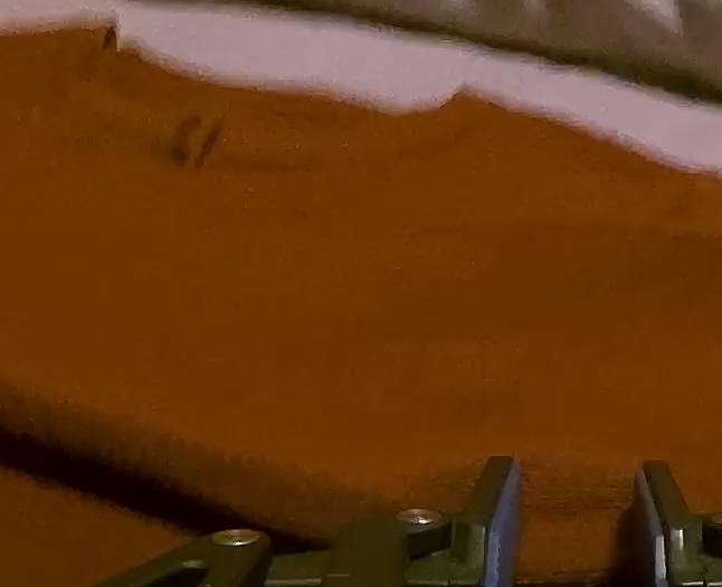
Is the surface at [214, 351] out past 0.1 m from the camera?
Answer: yes
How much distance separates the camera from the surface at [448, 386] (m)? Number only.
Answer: 0.203
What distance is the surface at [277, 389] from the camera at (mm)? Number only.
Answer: 198
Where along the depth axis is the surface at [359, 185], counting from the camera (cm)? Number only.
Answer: 28.7
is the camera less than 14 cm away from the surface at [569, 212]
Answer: no
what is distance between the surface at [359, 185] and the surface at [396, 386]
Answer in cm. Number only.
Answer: 10.4
